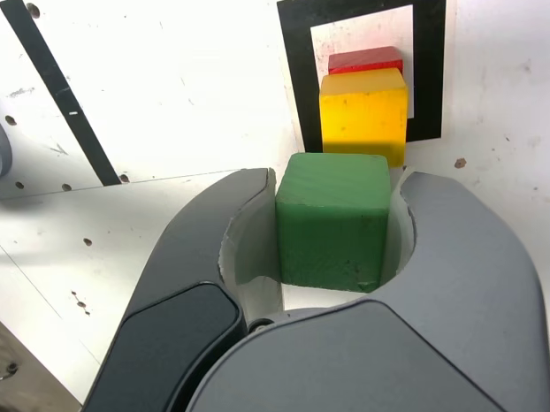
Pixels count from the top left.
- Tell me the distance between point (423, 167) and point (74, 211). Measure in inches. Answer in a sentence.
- A straight line from point (423, 167) to point (74, 211) would be 12.7in long.
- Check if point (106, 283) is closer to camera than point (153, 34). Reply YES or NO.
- NO
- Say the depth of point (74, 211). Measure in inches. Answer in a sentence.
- From the viewpoint of this photo, point (74, 211) is 13.4in away.
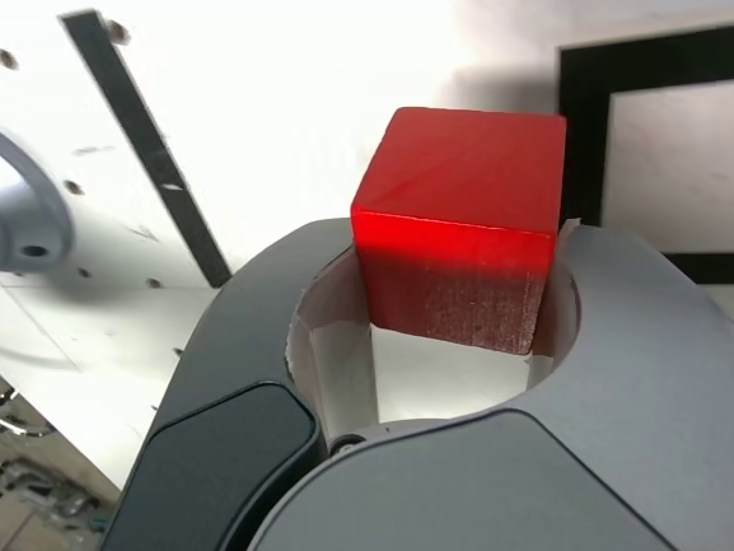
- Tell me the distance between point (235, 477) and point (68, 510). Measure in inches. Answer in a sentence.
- A straight line from point (235, 477) to point (68, 510) would be 141.4in long.
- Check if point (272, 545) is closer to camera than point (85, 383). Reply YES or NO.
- YES
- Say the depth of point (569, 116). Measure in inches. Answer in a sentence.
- From the viewpoint of this photo, point (569, 116) is 7.0in away.
